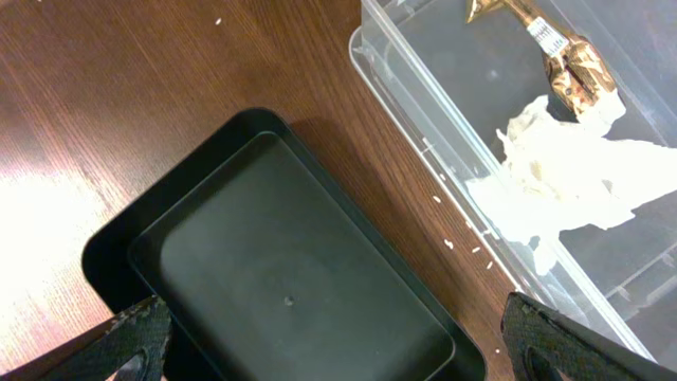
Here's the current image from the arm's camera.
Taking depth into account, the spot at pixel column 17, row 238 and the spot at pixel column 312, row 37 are 313 millimetres apart.
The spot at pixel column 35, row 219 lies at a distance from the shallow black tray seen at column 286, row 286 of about 228 millimetres.
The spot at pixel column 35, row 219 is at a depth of 298 millimetres.
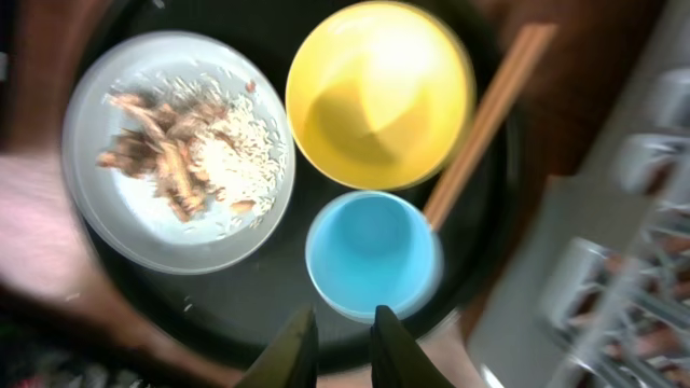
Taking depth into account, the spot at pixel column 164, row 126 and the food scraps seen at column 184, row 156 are 29 millimetres apart.
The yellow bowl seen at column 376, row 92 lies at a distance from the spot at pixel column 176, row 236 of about 208 millimetres.
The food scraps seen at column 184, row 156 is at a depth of 275 millimetres.
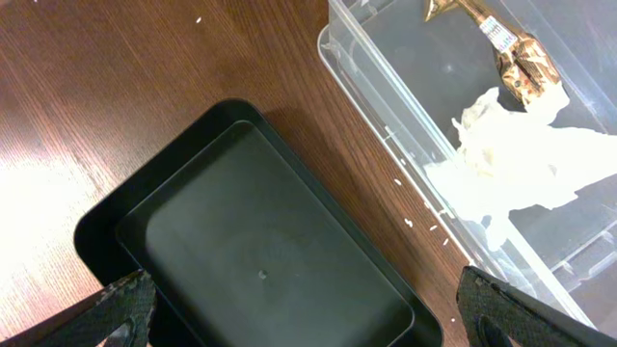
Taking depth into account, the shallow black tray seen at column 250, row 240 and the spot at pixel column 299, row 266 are 52 millimetres apart.
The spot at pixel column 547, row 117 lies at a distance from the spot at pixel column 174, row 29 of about 357 millimetres.
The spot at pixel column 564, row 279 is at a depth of 288 millimetres.
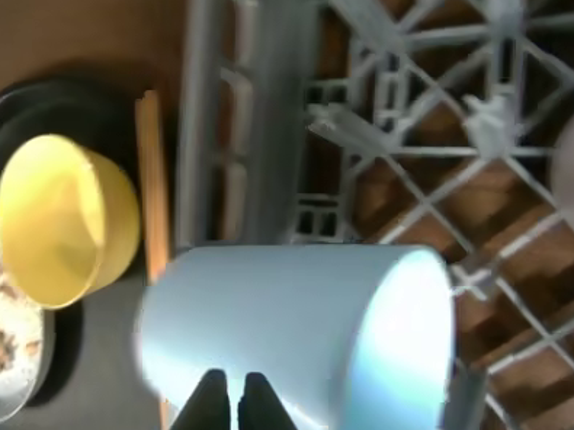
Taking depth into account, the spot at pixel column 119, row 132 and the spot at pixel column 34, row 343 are 195 millimetres apart.
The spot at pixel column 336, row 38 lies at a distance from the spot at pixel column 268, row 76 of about 60 millimetres.
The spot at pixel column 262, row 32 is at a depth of 225 millimetres.
